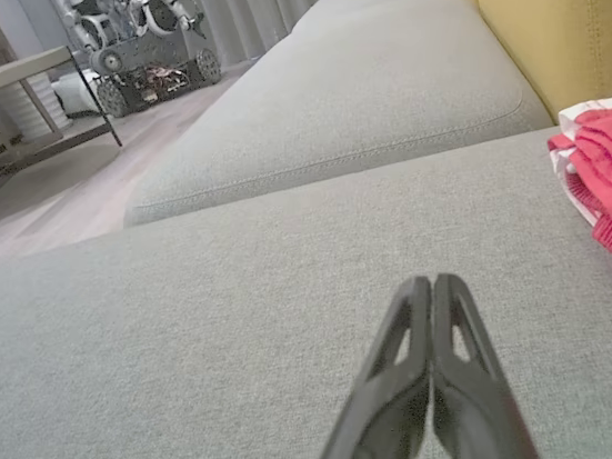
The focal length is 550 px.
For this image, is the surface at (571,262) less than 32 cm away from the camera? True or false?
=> True.
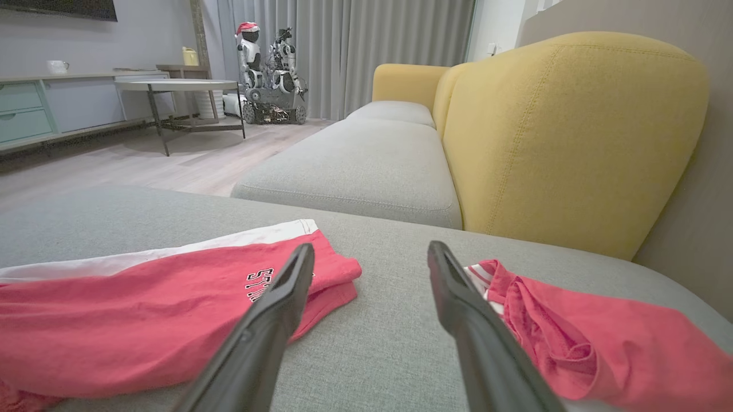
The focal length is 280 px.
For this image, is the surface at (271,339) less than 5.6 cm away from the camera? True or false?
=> False.
